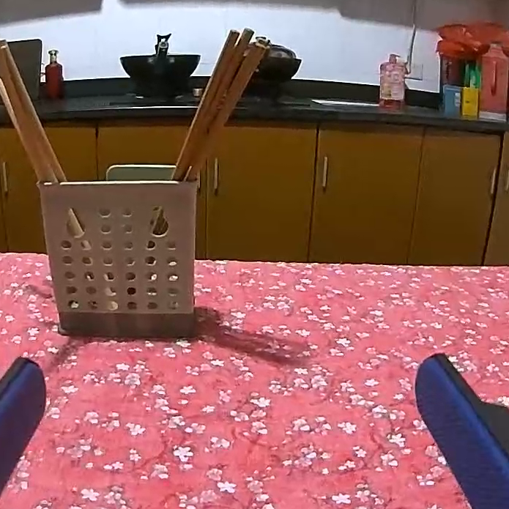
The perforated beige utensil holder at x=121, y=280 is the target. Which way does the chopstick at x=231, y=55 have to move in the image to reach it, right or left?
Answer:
Left
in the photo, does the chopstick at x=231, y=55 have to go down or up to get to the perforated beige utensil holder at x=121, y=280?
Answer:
Down
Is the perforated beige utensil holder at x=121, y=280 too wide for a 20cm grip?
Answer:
No
